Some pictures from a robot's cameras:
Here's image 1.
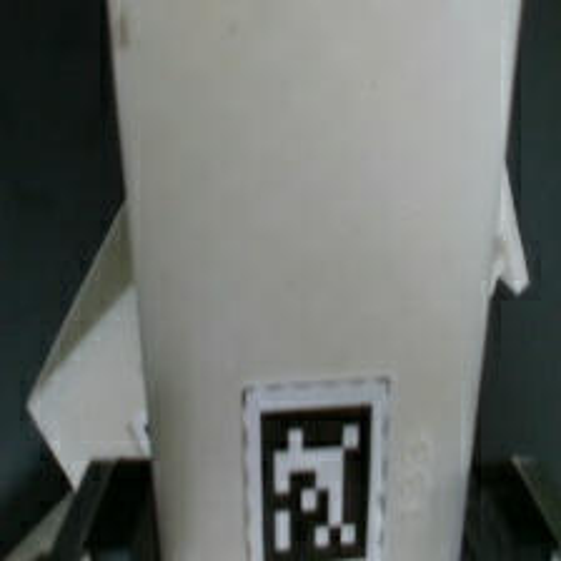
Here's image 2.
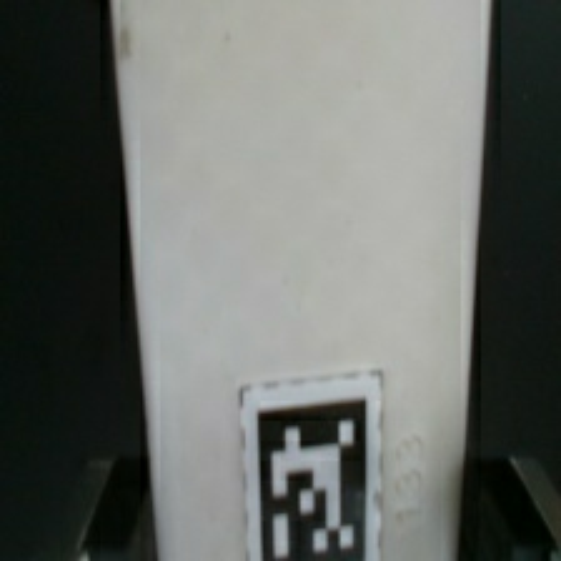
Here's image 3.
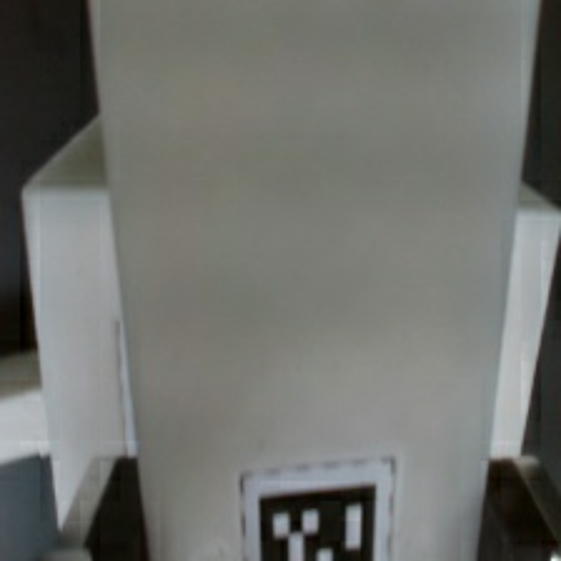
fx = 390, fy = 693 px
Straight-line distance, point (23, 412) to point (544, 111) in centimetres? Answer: 29.5 cm
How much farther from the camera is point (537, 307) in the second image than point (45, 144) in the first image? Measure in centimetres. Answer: 4.9 cm
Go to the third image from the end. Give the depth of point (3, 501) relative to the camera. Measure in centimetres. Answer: 24.4 cm
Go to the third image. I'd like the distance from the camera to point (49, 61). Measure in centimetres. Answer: 19.8 cm
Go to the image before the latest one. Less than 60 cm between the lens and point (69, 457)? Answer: yep
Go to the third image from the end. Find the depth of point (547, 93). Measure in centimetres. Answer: 23.9 cm
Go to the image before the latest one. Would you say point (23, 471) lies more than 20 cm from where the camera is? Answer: yep
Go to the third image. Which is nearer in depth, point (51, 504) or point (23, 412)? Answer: point (23, 412)
